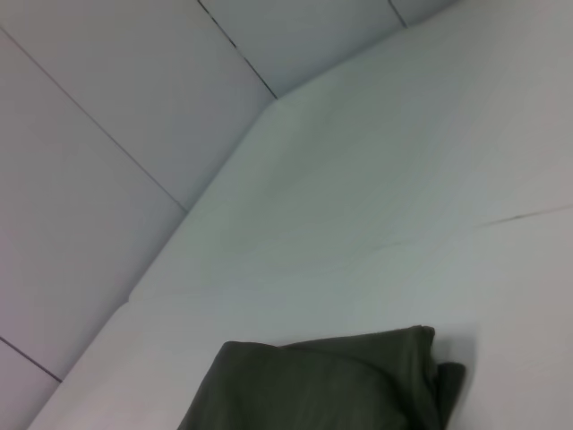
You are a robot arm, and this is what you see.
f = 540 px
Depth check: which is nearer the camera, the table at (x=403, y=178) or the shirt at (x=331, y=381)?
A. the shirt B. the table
A.
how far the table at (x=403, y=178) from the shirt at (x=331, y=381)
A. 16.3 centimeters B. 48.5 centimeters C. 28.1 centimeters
C.
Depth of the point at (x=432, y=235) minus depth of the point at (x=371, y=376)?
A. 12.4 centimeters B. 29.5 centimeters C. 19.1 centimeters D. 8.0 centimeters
A.
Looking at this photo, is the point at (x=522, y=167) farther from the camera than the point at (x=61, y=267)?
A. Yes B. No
B.
